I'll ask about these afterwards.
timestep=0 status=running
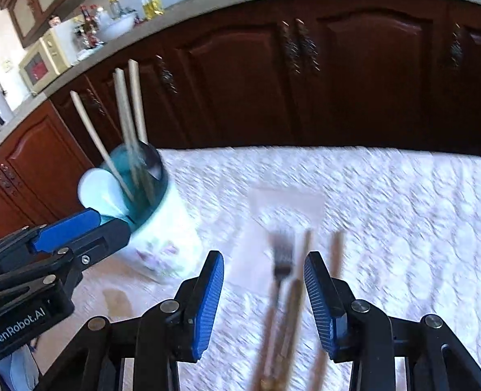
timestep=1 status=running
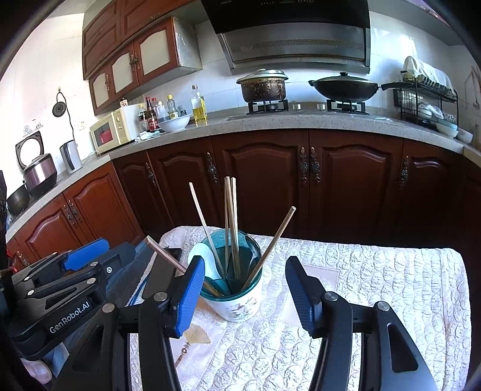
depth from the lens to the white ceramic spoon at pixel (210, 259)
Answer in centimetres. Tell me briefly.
31.8 cm from the camera.
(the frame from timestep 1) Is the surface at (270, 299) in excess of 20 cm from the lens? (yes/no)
Yes.
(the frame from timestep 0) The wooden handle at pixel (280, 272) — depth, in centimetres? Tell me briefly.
Looks like 26.4 cm.
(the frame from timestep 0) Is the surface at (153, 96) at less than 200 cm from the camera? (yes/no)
Yes.
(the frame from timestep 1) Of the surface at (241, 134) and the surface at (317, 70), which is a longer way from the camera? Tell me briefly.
My answer is the surface at (317, 70).
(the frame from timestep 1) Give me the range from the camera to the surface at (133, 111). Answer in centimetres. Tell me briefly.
That's 103.9 cm.
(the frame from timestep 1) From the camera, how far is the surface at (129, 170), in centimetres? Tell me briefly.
About 98.3 cm.
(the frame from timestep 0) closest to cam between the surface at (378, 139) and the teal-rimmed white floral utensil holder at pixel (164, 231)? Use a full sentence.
The teal-rimmed white floral utensil holder at pixel (164, 231) is in front.
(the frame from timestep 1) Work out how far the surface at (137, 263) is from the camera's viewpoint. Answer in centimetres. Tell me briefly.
I'd say 121.0 cm.
